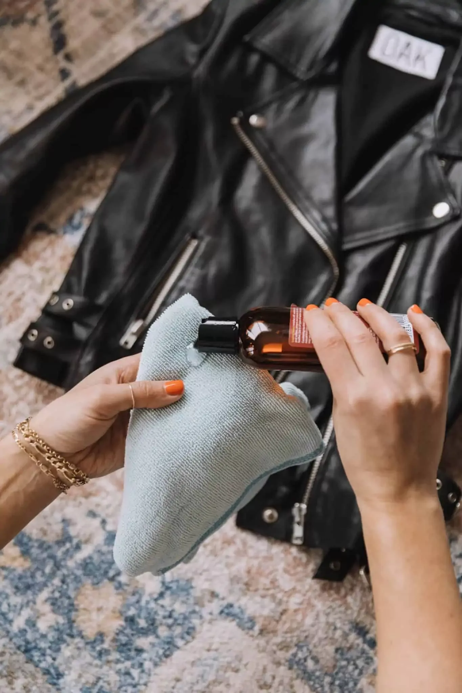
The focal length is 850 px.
### What's the range from the camera to the metal zipper at (329, 430), in centimeters? Return JSON.
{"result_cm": 75.6}

### What's the range from the camera to the amber glass bottle, in centimeters? Return JSON.
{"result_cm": 56.6}

### What's the range from the camera to the folded cloth at (201, 445), in centimeters? Return JSON.
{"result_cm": 58.9}

### What's the range from the camera to the stacked bracelet at (48, 458), in centimeters? Return JSON.
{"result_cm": 63.8}

### What's the range from the camera to the spot at pixel (43, 252), in centimeters? Return JSON.
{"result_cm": 86.5}

### What's the range from the camera to the spot at pixel (265, 430), in centimeters? Return JSON.
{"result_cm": 59.9}

### Report the depth value at the spot at pixel (461, 237). I need it in centimeters. Return JSON.
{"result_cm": 74.4}

